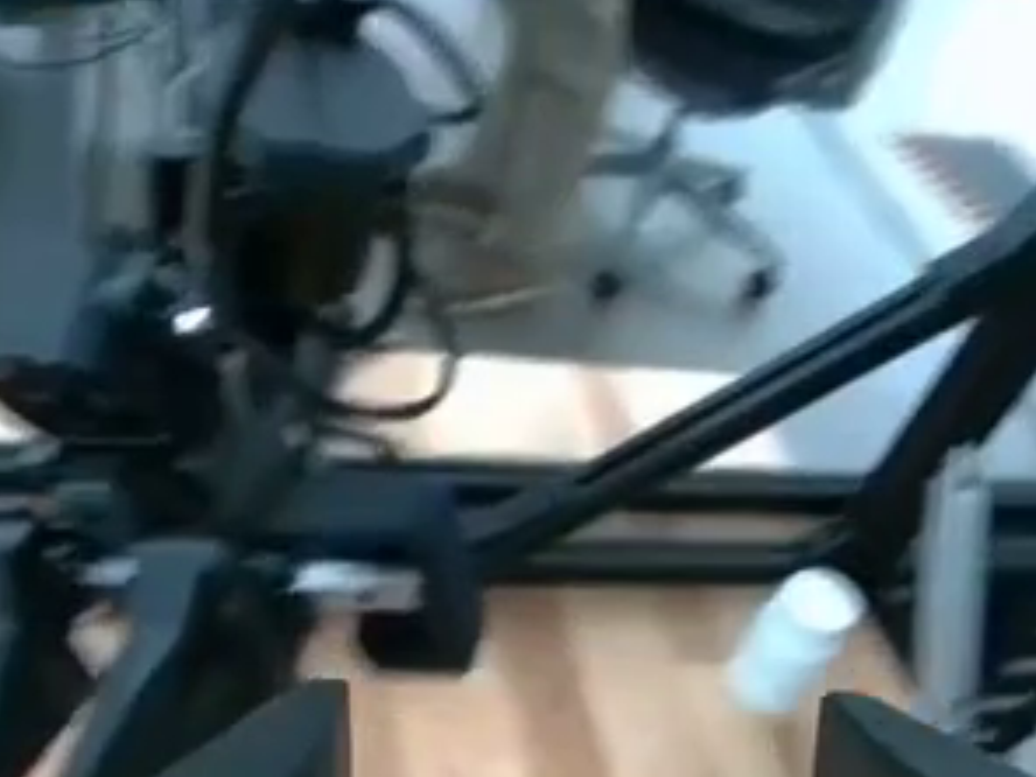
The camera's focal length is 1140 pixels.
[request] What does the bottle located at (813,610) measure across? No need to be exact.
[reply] 4cm or so.
